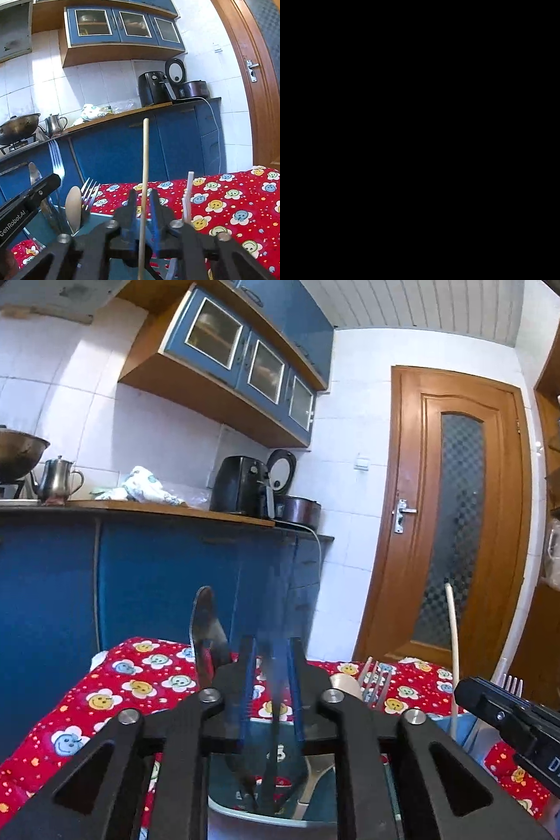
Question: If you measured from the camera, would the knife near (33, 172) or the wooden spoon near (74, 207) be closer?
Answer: wooden spoon

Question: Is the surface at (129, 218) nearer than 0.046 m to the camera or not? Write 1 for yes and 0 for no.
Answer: 0

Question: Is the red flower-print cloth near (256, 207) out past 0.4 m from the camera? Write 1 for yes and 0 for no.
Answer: 0

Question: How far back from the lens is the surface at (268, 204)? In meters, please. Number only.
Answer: 0.190

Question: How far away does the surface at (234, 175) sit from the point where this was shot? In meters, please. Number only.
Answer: 0.326

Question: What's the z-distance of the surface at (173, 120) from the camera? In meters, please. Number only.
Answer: 0.948

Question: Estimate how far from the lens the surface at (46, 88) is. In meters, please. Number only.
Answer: 0.978

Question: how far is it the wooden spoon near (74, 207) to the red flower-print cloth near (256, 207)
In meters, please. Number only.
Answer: 0.287

